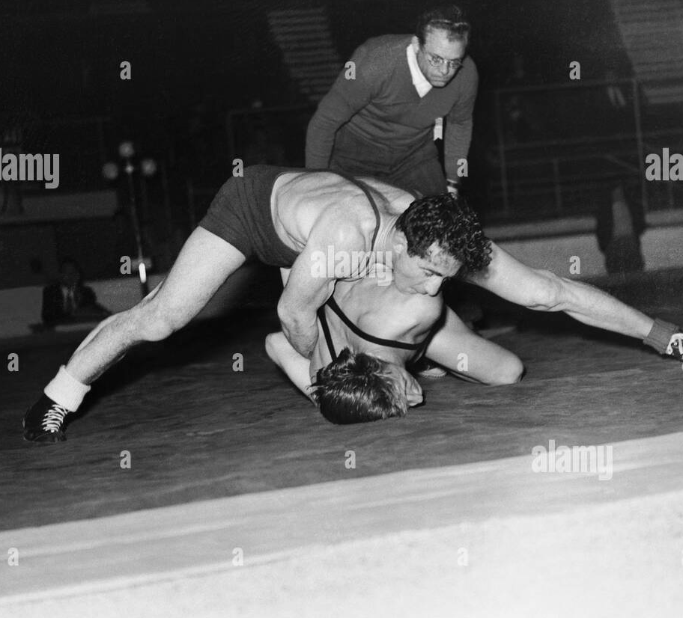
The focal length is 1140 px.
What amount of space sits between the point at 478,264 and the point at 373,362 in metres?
0.48

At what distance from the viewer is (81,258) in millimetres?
8866

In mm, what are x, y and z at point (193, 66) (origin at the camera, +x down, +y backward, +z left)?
(-2341, -10980, 1424)

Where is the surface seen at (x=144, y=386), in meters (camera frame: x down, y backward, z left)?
(0.32, -4.67, 0.80)

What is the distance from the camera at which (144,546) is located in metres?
2.44

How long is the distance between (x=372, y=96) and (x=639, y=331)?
120cm

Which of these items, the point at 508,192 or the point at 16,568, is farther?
the point at 508,192

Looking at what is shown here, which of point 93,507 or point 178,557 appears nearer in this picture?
point 178,557

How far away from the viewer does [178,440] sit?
11.8ft

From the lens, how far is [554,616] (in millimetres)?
2249

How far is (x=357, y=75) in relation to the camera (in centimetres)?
384

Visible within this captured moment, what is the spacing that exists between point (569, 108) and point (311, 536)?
29.5 ft

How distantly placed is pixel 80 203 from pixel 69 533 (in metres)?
7.01

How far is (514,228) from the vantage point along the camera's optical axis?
905 centimetres

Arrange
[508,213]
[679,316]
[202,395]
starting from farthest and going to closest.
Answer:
[508,213] > [679,316] > [202,395]

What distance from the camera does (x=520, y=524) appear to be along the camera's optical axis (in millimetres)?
2414

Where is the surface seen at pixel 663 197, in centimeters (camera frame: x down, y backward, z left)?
(-93, -944, -268)

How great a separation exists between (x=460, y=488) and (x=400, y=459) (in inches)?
15.7

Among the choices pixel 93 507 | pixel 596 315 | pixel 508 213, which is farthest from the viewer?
pixel 508 213

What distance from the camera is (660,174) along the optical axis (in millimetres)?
9469

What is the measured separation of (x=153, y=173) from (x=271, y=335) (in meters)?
4.95

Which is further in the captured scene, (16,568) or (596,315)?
(596,315)

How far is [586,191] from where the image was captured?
10060 millimetres
